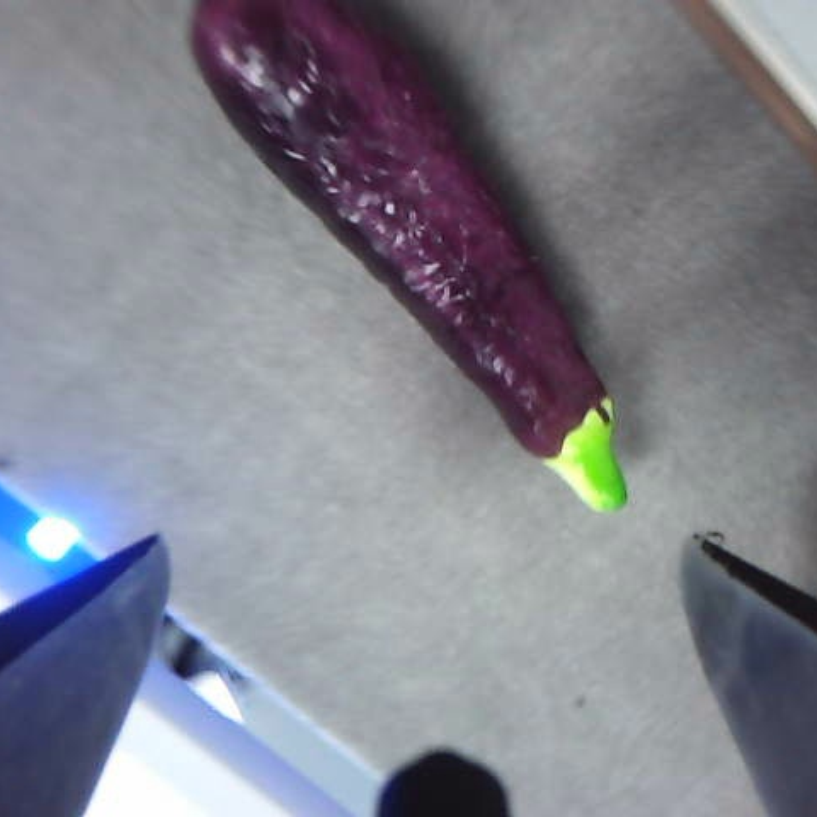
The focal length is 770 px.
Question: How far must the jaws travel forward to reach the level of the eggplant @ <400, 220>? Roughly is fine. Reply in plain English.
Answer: The forward offset of the eggplant @ <400, 220> from the gripper's fingertips along the tool axis is 9 centimetres.

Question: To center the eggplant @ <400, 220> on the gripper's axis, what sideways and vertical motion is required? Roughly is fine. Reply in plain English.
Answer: The sideways and vertical offset from the gripper's axis to the eggplant @ <400, 220> is 1 centimetre left and 5 centimetres up.

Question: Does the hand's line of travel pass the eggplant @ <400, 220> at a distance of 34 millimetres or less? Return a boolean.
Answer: false

